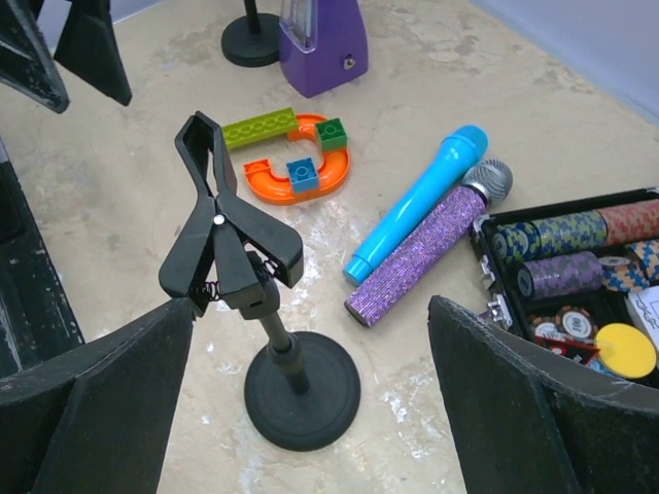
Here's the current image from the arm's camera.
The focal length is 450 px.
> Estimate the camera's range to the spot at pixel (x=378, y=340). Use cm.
44.6 cm.
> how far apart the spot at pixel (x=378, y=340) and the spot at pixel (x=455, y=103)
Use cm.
34.5 cm.
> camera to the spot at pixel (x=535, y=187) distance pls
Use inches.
20.9 in.
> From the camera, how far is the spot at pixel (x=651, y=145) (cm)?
55.5 cm.
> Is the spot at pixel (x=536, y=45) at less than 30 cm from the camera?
No.
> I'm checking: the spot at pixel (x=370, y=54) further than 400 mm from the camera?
Yes.
